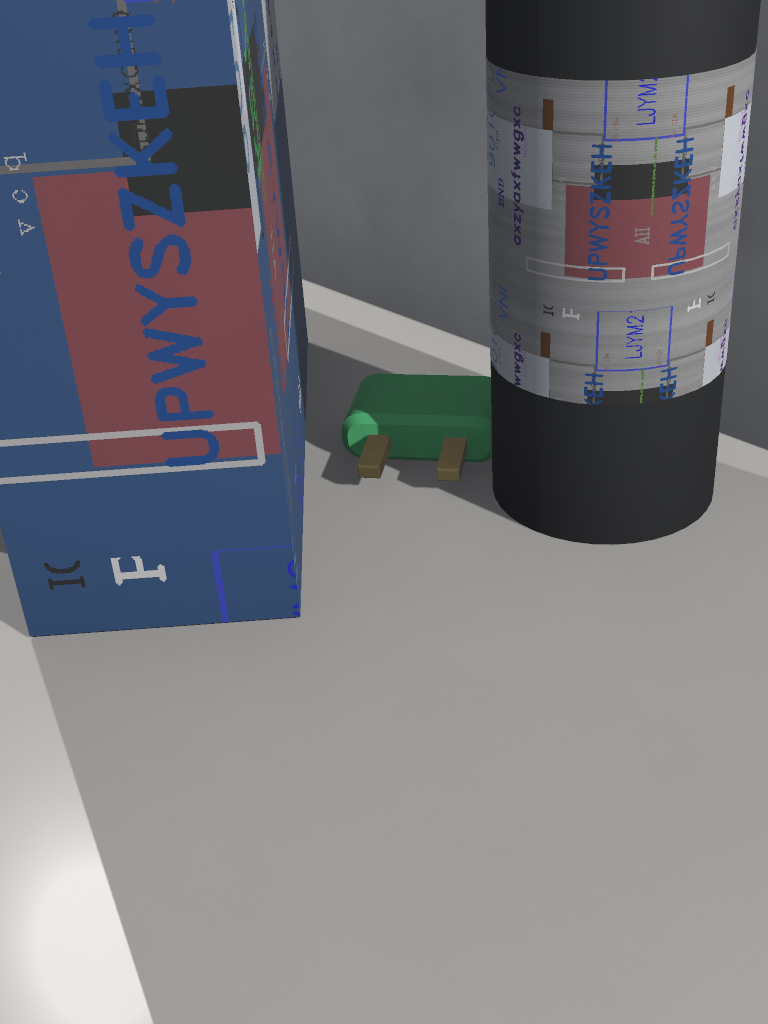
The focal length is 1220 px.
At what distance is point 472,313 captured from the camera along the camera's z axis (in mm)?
418

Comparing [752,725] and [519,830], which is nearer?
[519,830]

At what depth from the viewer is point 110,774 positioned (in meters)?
0.252

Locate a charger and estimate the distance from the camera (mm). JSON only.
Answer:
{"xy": [420, 422], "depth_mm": 347}

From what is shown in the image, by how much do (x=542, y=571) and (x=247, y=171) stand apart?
0.408ft

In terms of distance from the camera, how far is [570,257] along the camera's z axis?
0.904ft

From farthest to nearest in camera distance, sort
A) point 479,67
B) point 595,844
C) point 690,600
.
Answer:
point 479,67 → point 690,600 → point 595,844

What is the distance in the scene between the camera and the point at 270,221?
0.289 metres

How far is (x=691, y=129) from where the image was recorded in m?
0.259

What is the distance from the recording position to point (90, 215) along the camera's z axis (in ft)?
0.787

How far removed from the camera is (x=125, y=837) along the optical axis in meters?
0.237

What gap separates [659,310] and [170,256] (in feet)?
0.366

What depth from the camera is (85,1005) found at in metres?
0.206

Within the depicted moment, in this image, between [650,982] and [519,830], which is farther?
[519,830]

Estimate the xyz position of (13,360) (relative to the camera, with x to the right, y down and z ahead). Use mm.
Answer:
(-77, -32, 255)

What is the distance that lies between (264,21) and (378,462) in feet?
0.393

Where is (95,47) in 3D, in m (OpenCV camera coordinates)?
(-0.053, -0.085, 0.223)

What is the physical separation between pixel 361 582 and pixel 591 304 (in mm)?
88
